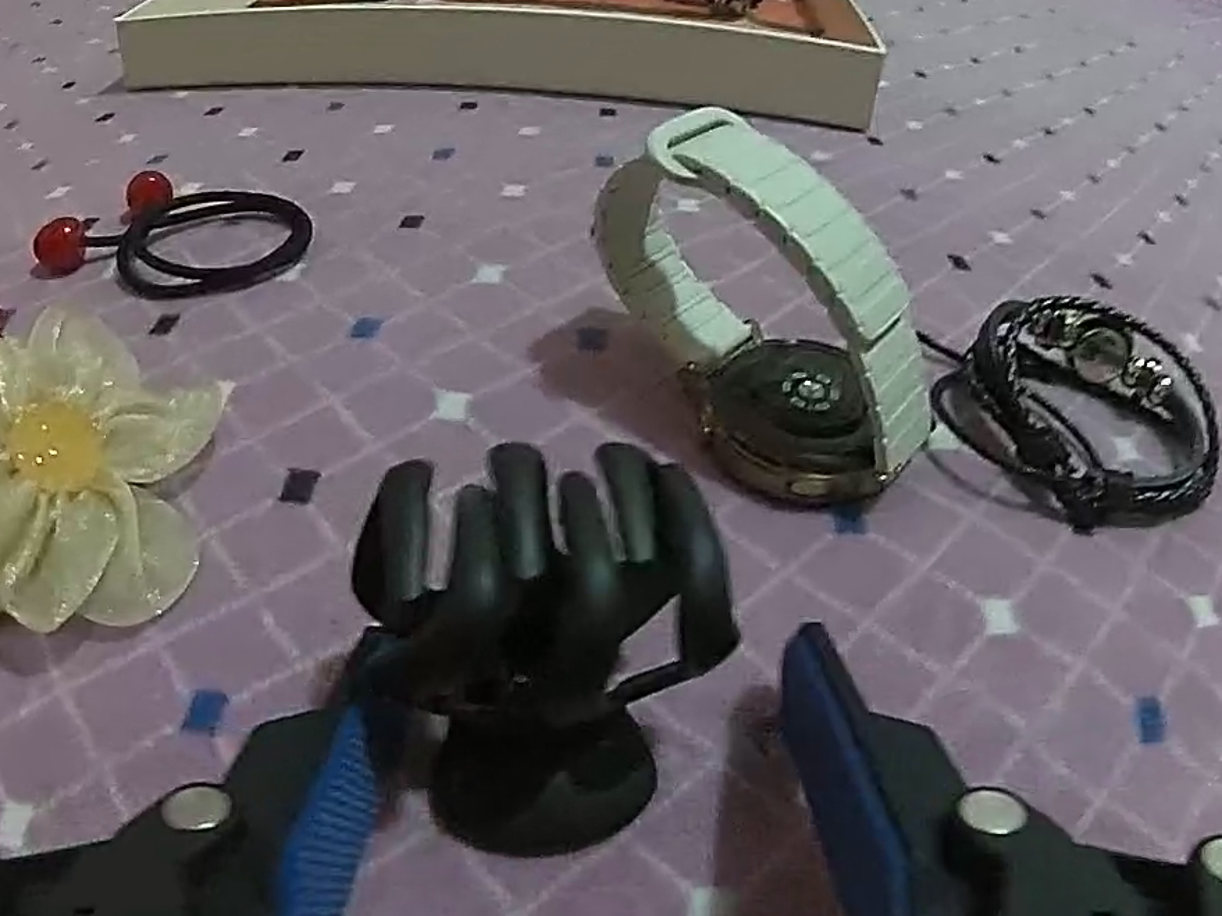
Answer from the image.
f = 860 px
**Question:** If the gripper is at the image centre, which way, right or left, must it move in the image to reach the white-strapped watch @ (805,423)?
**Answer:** right

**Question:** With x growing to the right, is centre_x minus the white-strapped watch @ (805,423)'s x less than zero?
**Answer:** yes

